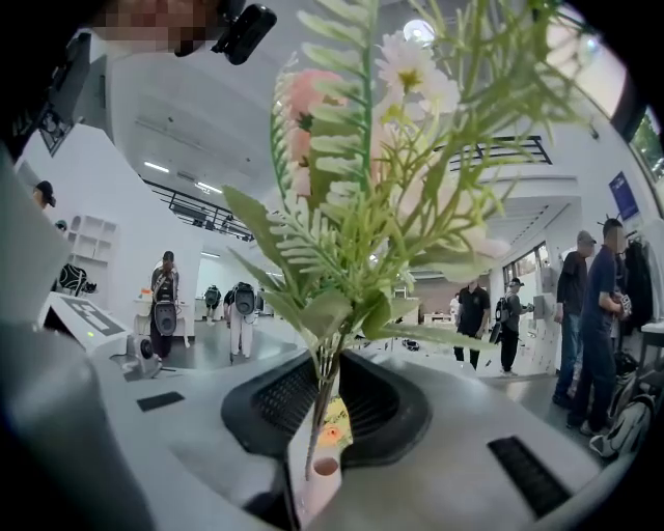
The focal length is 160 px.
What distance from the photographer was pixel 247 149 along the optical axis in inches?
155.45

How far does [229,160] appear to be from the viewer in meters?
4.151

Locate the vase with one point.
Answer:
(313, 472)

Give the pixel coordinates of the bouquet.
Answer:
(362,207)

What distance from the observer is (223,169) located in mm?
4418

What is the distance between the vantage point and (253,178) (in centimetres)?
509.2

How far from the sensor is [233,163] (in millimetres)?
4309
